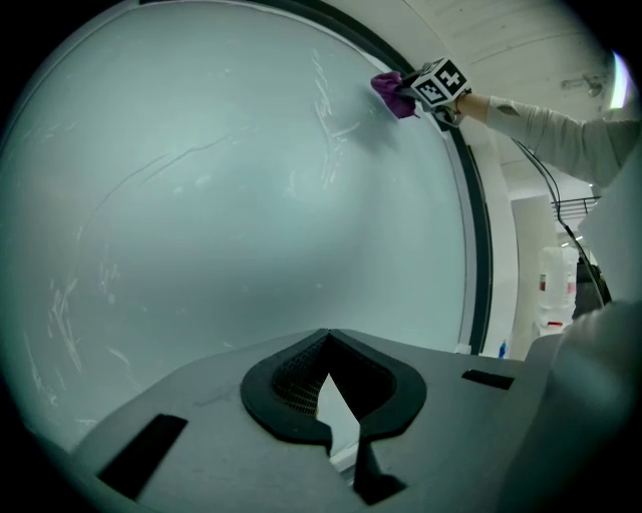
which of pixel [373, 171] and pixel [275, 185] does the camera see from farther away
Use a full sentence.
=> Between pixel [373, 171] and pixel [275, 185], the greater distance from the camera belongs to pixel [373, 171].
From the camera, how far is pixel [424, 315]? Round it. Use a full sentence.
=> The z-distance from the camera to pixel [424, 315] is 31 centimeters.
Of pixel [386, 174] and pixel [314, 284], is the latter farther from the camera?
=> nope
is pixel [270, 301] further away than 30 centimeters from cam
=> nope
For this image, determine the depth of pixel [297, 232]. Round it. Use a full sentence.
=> The image puts pixel [297, 232] at a depth of 16 centimeters.
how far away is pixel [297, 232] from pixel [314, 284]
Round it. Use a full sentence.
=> In the real scene, pixel [314, 284] and pixel [297, 232] are separated by 6 centimeters, point to point.
